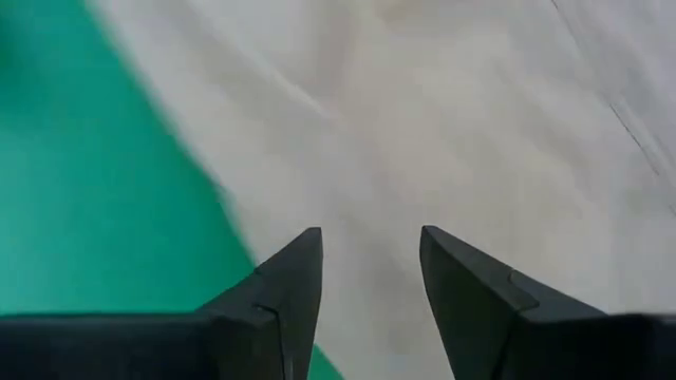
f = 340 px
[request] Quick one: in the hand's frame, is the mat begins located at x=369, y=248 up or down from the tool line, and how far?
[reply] 0.035 m down
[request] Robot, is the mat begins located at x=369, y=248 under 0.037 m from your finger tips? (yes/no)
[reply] No
